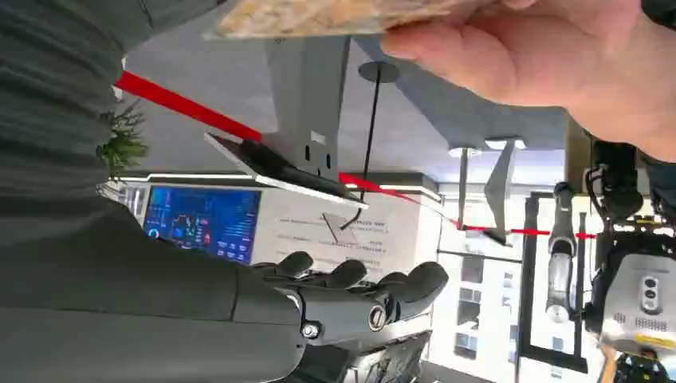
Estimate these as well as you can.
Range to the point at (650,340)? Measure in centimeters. approximately 130.8 cm
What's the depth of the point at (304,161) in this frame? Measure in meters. approximately 1.086 m
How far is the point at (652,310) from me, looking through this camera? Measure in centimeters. approximately 131.5 cm
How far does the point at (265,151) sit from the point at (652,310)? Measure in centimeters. approximately 157.1 cm
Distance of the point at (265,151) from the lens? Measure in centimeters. approximately 111.6 cm
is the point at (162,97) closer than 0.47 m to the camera no
